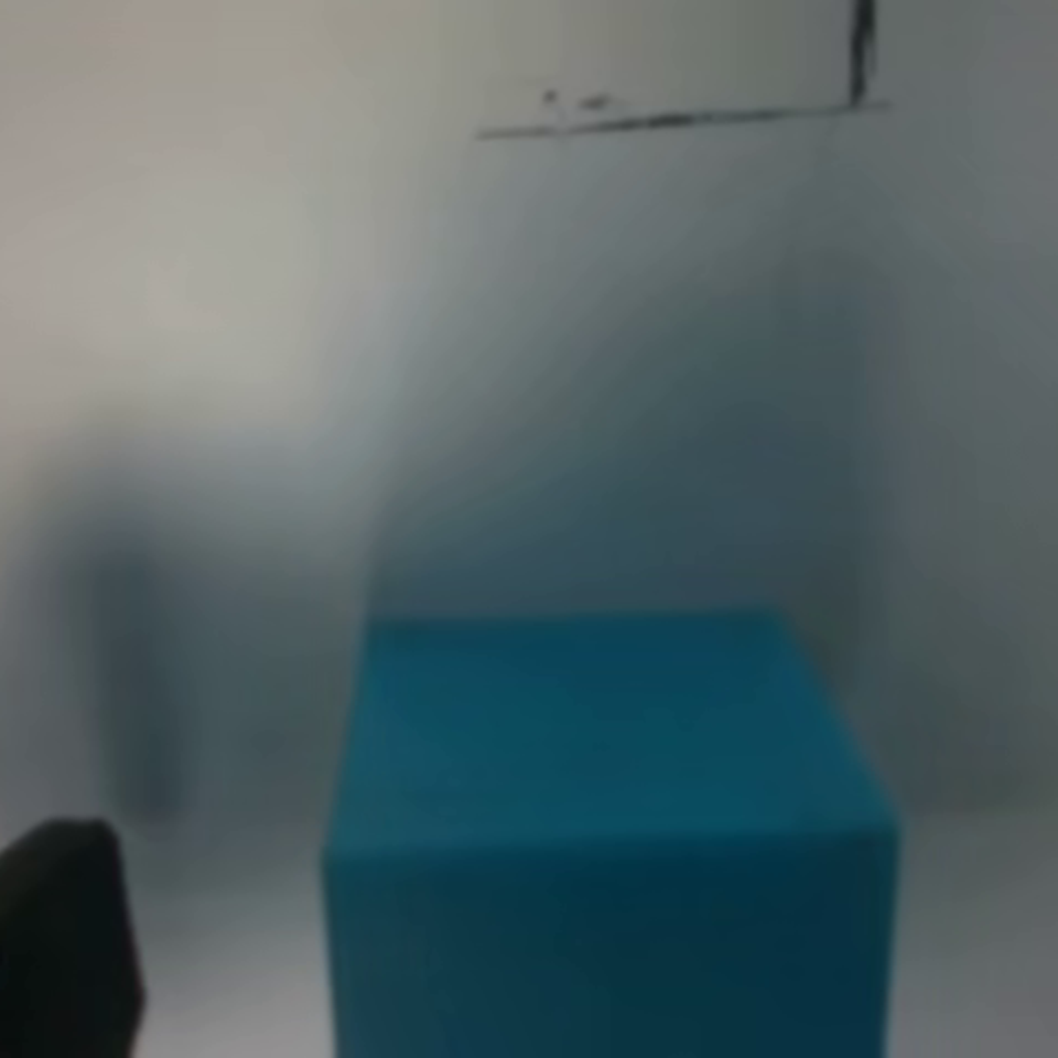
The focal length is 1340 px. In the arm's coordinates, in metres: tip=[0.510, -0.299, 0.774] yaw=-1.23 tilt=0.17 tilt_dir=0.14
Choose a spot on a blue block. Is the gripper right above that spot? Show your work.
Blue block: pixel (618, 838)
Where the gripper would land: (603, 865)
Offset right in the image ≈ -0.001 m
Offset up in the image ≈ 0.013 m
Image right, in the arm's axes = (cos(yaw), sin(yaw)) = (cos(-1.23), sin(-1.23)) = (0.334, -0.942)
Image up, in the arm's axes = (-sin(yaw), cos(yaw)) = (0.942, 0.334)
Move = offset right × image right + offset up × image up = -0.001 × (0.334, -0.942) + 0.013 × (0.942, 0.334) = (0.012, 0.005) m
Goal = tip + move = (0.510, -0.299) + (0.012, 0.005) = (0.522, -0.294) m
Distance to move = √(0.012² + 0.005²) = 0.013 m
Lined up (within 0.02 m)? 0.013 < 0.02, so yes
